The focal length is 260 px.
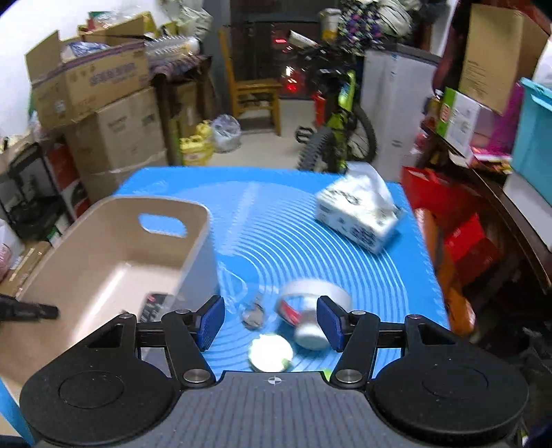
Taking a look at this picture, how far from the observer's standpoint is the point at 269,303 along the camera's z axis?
1.099 ft

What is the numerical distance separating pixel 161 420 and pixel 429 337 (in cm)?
8.6

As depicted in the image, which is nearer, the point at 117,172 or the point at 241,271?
the point at 241,271

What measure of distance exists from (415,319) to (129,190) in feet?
2.12

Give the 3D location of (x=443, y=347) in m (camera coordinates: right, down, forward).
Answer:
(0.050, 0.032, 0.061)

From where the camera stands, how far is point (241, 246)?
412 mm

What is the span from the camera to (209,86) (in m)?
1.67

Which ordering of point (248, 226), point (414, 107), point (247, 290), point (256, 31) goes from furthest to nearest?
point (256, 31) > point (414, 107) > point (248, 226) > point (247, 290)

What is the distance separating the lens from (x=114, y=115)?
76.6 cm

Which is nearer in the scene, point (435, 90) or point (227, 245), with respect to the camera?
point (227, 245)

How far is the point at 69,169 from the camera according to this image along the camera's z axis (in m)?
0.84

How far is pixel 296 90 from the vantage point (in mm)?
2759

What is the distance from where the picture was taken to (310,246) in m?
0.41

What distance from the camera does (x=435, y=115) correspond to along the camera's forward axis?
0.89 meters

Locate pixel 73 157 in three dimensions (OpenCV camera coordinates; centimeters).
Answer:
(-87.3, -36.9, 81.6)

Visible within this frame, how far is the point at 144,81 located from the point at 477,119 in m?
1.33

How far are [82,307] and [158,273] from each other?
0.447ft

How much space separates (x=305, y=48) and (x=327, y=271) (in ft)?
3.73

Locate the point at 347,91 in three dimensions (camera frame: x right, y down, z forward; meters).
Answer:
(0.321, -0.668, 0.972)

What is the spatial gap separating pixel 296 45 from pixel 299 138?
56.0 centimetres

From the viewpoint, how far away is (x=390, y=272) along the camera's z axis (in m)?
0.37

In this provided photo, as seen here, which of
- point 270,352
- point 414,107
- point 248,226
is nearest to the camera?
point 270,352

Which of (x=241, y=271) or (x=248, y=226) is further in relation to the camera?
(x=248, y=226)
